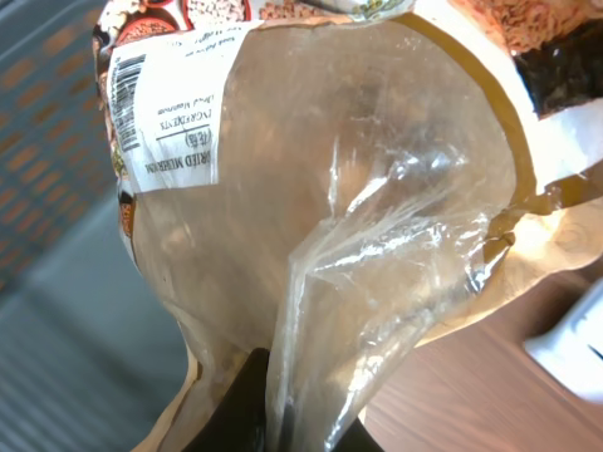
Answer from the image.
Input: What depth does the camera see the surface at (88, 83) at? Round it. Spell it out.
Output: Thirty-three centimetres.
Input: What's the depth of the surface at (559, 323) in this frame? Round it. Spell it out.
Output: Fifty-two centimetres.
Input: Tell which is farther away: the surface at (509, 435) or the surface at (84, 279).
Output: The surface at (509, 435).
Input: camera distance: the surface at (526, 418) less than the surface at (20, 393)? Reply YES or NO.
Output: NO.
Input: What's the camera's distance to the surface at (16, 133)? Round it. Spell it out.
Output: Thirty centimetres.
